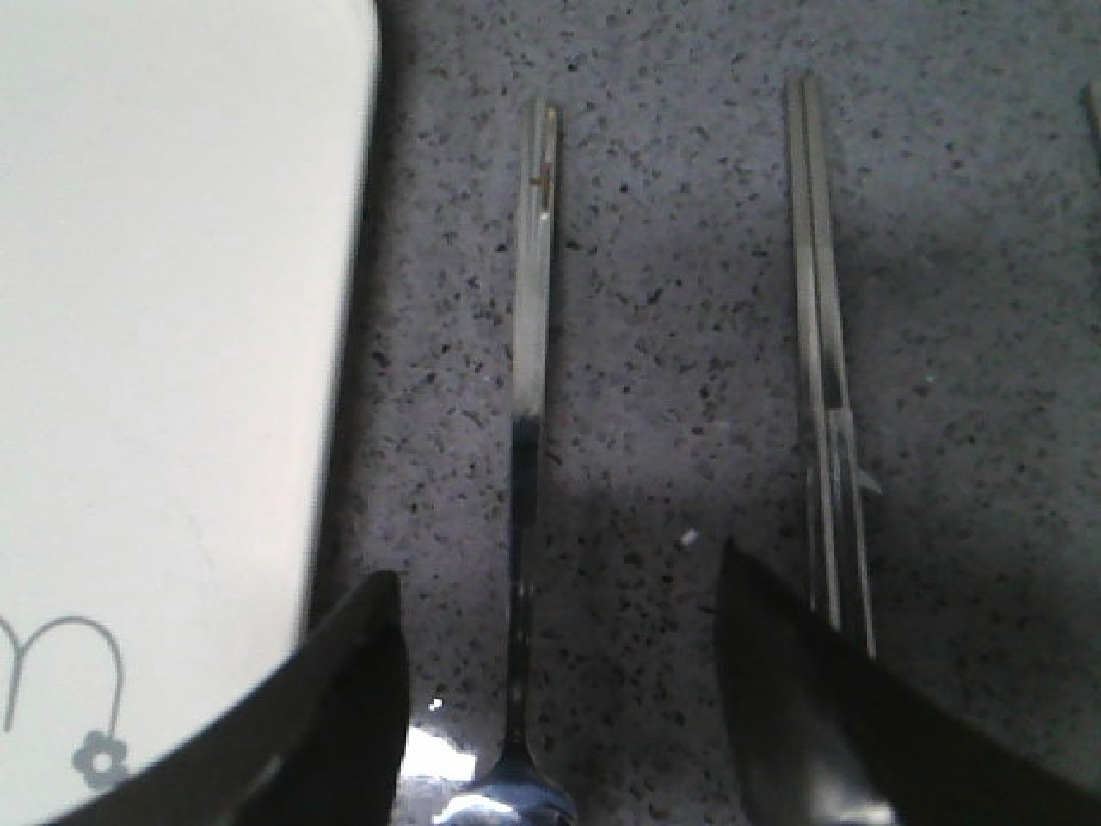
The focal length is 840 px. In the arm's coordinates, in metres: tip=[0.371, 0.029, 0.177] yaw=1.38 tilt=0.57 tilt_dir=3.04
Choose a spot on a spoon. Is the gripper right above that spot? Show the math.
Spoon: pixel (518, 795)
Where the gripper would land: (580, 608)
Gap right in the picture ≈ -0.011 m
Gap up in the picture ≈ -0.033 m
Picture right, in the arm's axes = (cos(yaw), sin(yaw)) = (cos(1.38), sin(1.38)) = (0.190, 0.982)
Picture up, in the arm's axes = (-sin(yaw), cos(yaw)) = (-0.982, 0.190)
Move = gap right × picture right + gap up × picture up = -0.011 × (0.190, 0.982) + (-0.033) × (-0.982, 0.190) = (0.030, -0.017) m
Goal = tip + move = (0.371, 0.029) + (0.030, -0.017) = (0.401, 0.012) m
Distance to move = √(0.030² + (-0.017)²) = 0.034 m
Lined up (within 0.02 m)? 0.034 ≥ 0.02, so no
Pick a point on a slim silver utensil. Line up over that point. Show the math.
Slim silver utensil: pixel (835, 508)
Where the gripper would land: (580, 608)
Gap right in the picture ≈ 0.052 m
Gap up in the picture ≈ 0.019 m
Picture right, in the arm's axes = (cos(yaw), sin(yaw)) = (cos(1.38), sin(1.38)) = (0.190, 0.982)
Picture up, in the arm's axes = (-sin(yaw), cos(yaw)) = (-0.982, 0.190)
Move = gap right × picture right + gap up × picture up = 0.052 × (0.190, 0.982) + 0.019 × (-0.982, 0.190) = (-0.009, 0.055) m
Goal = tip + move = (0.371, 0.029) + (-0.009, 0.055) = (0.362, 0.084) m
Distance to move = √((-0.009)² + 0.055²) = 0.056 m
Lined up already (within 0.02 m)? 0.056 ≥ 0.02, so no
